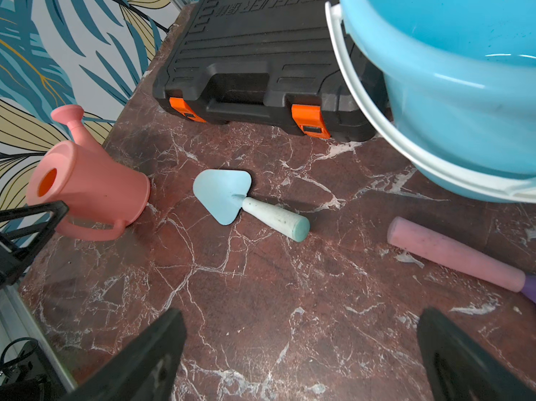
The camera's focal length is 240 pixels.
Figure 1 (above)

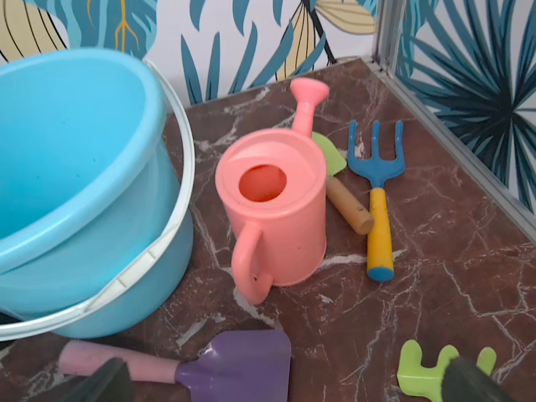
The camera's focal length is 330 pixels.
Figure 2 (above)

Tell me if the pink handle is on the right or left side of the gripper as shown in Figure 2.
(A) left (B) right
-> (A)
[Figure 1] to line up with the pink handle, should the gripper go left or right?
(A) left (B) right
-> (B)
